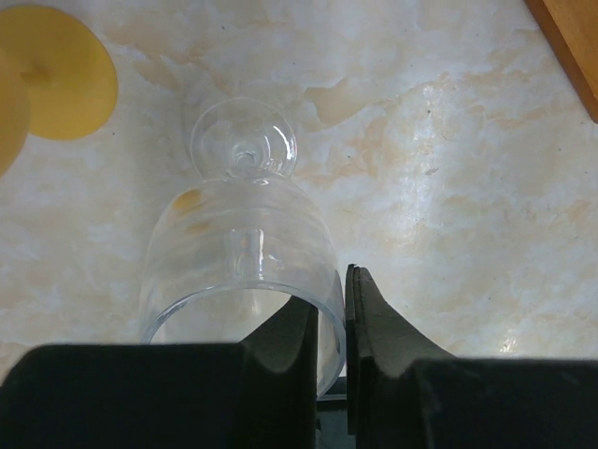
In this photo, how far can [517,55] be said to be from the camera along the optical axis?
10.60 inches

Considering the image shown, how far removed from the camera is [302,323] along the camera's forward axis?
9.3cm

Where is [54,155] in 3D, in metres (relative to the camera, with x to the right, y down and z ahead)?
(-0.156, -0.044, 0.274)

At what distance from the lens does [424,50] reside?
0.866ft

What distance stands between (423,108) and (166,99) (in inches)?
6.80

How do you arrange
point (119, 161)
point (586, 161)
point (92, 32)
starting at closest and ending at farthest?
1. point (92, 32)
2. point (119, 161)
3. point (586, 161)

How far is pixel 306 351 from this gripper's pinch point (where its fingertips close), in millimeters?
75

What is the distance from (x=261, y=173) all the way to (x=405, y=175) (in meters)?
0.108

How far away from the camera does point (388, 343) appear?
3.10 inches

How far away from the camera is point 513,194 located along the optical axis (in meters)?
0.312

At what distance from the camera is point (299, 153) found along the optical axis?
0.938 feet

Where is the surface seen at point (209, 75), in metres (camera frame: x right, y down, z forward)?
(-0.056, -0.094, 0.261)

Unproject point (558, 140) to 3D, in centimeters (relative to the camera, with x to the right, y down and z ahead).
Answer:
(20.4, -6.6, 29.7)

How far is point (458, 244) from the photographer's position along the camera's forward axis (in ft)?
1.073

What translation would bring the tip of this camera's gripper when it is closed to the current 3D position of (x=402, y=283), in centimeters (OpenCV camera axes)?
(7.4, 3.1, 18.9)

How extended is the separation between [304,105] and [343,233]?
0.101 metres

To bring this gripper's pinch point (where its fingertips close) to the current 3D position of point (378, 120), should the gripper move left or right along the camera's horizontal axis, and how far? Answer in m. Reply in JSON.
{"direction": "right", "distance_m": 0.042}

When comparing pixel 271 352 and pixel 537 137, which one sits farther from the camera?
pixel 537 137

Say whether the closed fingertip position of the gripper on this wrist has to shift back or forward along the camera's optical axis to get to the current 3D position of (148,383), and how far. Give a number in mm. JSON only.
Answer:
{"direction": "back", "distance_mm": 115}

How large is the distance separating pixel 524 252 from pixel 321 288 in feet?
0.947

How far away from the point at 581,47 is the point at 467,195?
12.6 centimetres

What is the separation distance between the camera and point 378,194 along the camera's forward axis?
0.303 metres

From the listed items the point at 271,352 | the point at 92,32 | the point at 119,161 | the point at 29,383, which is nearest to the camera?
the point at 29,383

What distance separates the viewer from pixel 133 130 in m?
0.271

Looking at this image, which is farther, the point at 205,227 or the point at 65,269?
the point at 65,269

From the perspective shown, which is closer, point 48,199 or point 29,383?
point 29,383

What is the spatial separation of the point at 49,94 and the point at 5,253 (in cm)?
11.9
